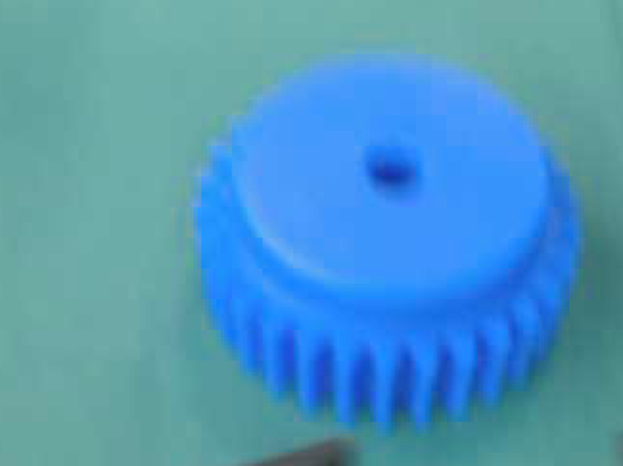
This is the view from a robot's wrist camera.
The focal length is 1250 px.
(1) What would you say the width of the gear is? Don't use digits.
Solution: Eighty-six millimetres.
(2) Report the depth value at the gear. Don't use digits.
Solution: Two hundred sixty-six millimetres.
